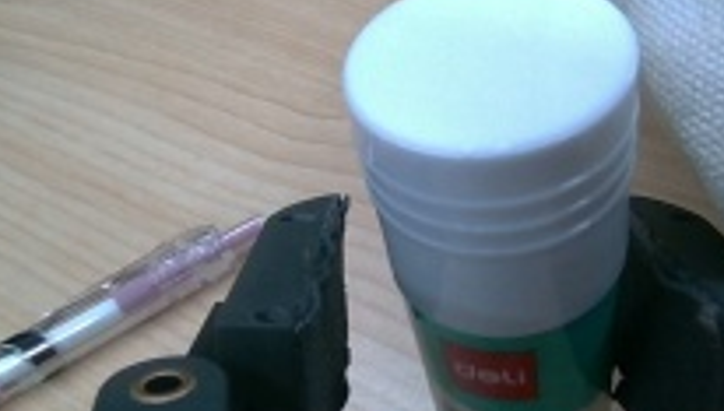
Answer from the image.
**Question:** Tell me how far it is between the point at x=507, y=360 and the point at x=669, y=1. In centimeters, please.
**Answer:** 4

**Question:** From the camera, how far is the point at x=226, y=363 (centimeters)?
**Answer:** 7

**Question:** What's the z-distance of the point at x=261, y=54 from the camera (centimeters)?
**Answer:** 24

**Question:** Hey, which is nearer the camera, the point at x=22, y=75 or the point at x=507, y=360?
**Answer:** point at x=507, y=360

